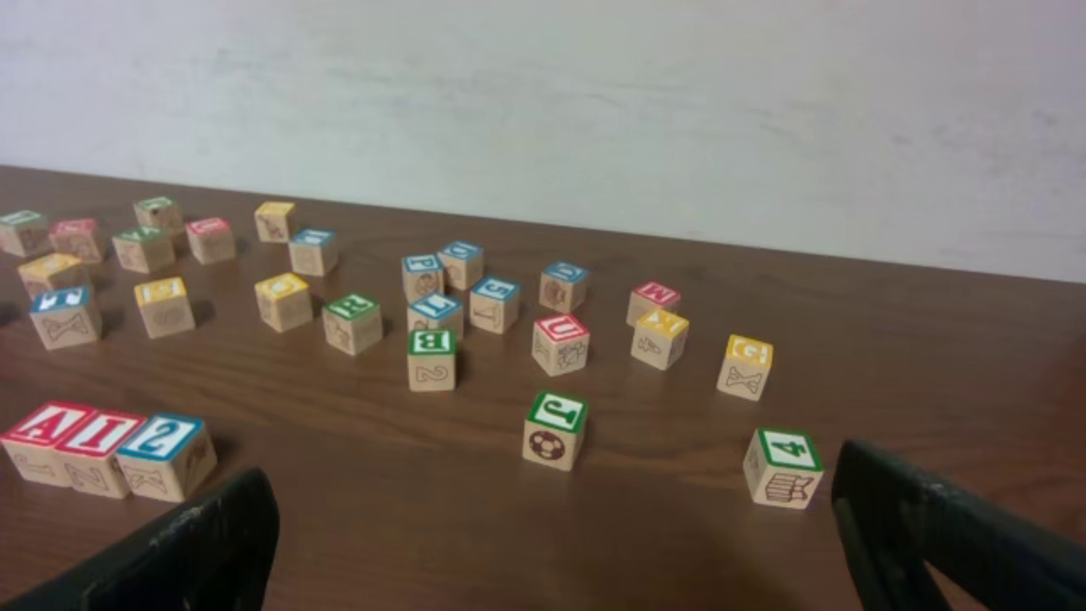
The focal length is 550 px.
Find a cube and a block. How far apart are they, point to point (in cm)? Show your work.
Cube: at (555, 421), depth ≈ 31.1 cm
Block: at (783, 464), depth ≈ 29.4 cm
Difference in the image plane ≈ 12.3 cm
Depth difference = 31.1 - 29.4 = 1.7 cm
Total distance = √(difference in the image plane² + depth difference²) = √(12.3² + 1.7²) = 12.4 cm
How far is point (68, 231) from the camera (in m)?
0.47
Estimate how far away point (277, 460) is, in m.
0.31
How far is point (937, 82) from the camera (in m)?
0.51
